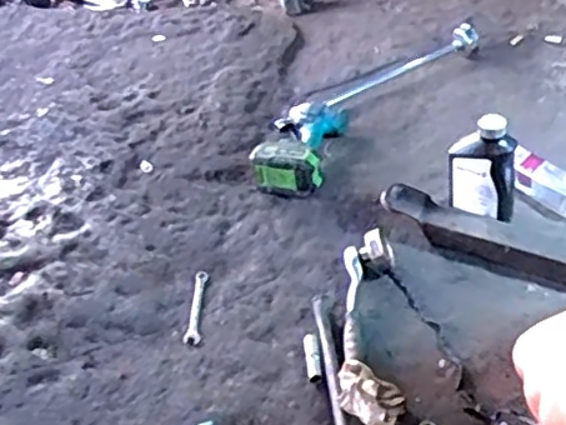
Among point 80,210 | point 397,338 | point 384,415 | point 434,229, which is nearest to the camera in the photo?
point 384,415

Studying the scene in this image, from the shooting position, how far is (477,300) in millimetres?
1233

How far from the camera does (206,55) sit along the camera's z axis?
6.478 feet

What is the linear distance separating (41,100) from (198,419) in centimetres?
102.1

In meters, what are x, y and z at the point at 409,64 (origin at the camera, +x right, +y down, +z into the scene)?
(0.324, -0.380, 1.898)

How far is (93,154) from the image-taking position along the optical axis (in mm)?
1614

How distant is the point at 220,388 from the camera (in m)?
1.12

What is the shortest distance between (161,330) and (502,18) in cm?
134.9

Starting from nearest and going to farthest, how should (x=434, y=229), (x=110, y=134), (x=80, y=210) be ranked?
(x=434, y=229) → (x=80, y=210) → (x=110, y=134)

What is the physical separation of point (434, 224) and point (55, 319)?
2.203ft

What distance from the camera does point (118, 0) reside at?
2409 millimetres

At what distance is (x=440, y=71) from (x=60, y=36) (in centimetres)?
106.7

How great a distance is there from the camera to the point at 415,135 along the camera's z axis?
5.365ft

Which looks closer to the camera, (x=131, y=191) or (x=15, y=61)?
(x=131, y=191)

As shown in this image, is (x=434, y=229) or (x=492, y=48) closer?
(x=434, y=229)

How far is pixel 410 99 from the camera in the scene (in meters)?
1.75

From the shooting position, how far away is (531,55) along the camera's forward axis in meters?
1.83

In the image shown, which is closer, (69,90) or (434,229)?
(434,229)

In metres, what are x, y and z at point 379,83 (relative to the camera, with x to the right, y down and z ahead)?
(0.237, -0.319, 1.823)

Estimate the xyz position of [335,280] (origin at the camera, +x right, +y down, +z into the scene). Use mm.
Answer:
(91, 118, 1284)

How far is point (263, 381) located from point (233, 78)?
956 mm

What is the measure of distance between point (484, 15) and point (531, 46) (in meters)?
0.23

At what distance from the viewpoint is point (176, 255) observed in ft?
4.49
